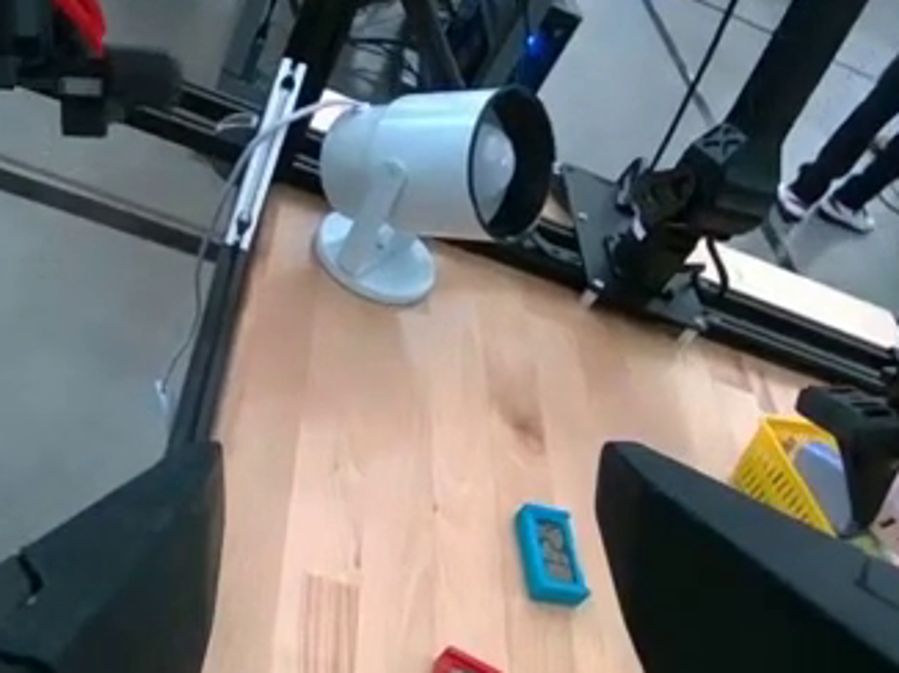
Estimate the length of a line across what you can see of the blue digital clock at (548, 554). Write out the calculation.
Physical span ~ 6.4 cm
Edge pixels: (537, 507), (561, 603)
Apparent span = sqrt((561 - 537)**2 + (603 - 507)**2) = 99 px
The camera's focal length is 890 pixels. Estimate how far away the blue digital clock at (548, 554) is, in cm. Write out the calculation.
Distance = focal length * physical span / apparent span = 890 * 6.4 / 99 = 57.5 cm
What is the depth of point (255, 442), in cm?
55.3
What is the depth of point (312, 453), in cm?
56.5
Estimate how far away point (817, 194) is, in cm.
350.3
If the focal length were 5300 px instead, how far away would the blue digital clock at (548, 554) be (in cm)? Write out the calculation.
Distance = focal length * physical span / apparent span = 5300 * 6.4 / 99 = 342.6 cm
